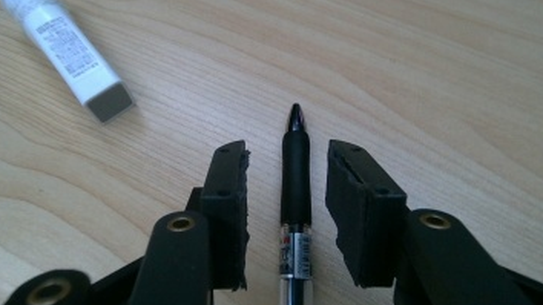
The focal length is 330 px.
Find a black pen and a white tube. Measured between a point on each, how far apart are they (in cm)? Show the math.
Black pen: pixel (295, 183), depth ≈ 13.1 cm
White tube: pixel (65, 45), depth ≈ 15.0 cm
Difference in the image plane ≈ 11.9 cm
Depth difference = 15.0 - 13.1 = 1.9 cm
Straight-line distance = sqrt(difference in the image plane^2 + depth difference^2) = sqrt(11.9^2 + 1.9^2) = 12.1 cm
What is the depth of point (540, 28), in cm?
17.2
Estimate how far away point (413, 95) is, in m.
0.156
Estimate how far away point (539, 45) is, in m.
0.167
